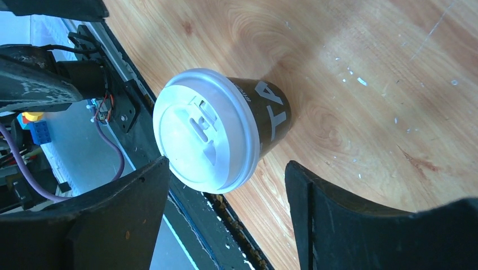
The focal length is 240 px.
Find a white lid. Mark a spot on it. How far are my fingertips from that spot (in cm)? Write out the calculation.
Where the fingertips would meet: pixel (226, 163), depth ≈ 14.9 cm
White lid: pixel (206, 134), depth ≈ 15.3 cm
Ahead = object depth - fingertip depth = 15.3 - 14.9 = 0.4 cm
Right of the fingertips ≈ -1.3 cm
Down from the fingertips ≈ -1.7 cm
Straight-line distance = √(ahead² + right² + down²) = √(0.4² + (-1.3)² + (-1.7)²) = 2.2 cm
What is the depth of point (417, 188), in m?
0.182
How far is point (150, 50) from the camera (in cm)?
33.2
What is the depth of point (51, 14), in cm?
14.4
